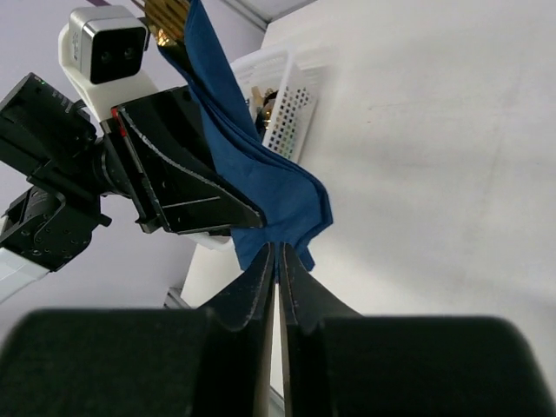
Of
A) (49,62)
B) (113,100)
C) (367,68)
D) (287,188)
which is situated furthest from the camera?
(49,62)

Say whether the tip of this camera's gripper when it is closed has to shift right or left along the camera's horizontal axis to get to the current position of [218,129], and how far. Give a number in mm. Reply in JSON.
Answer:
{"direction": "left", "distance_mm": 35}

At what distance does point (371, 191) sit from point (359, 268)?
10.6 centimetres

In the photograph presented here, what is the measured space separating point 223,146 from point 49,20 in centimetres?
64.4

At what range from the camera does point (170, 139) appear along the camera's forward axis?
0.768 feet

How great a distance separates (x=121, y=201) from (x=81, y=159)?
19.57 inches

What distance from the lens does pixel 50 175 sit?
0.283 m

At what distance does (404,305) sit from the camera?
382 mm

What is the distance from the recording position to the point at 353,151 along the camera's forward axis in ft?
1.655

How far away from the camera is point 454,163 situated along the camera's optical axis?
0.381 metres

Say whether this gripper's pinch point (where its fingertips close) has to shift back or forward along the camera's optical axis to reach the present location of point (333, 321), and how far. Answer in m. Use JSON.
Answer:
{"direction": "back", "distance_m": 0.110}

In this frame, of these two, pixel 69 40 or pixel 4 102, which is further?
pixel 4 102

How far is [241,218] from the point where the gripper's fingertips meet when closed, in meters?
0.092

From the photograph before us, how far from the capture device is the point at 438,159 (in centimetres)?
39.8

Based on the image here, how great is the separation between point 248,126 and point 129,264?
693mm

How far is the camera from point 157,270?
0.830m

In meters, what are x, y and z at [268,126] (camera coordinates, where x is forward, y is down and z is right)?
(0.499, -0.127, -0.016)

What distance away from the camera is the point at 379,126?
47.9cm

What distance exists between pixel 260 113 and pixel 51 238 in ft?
1.206

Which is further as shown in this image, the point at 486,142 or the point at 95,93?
the point at 486,142

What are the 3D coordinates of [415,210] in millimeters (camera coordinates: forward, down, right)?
(403, -3, 163)

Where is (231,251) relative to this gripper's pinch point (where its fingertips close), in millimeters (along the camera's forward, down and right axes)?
(536, 60, -94)

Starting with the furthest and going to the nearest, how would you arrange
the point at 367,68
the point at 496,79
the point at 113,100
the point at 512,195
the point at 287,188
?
the point at 367,68 > the point at 496,79 > the point at 512,195 > the point at 113,100 > the point at 287,188

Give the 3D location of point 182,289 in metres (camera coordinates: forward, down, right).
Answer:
(0.802, 0.182, -0.228)

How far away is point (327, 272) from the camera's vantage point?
1.573 ft

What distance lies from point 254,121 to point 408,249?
1.047ft

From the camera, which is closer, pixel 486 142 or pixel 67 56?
pixel 67 56
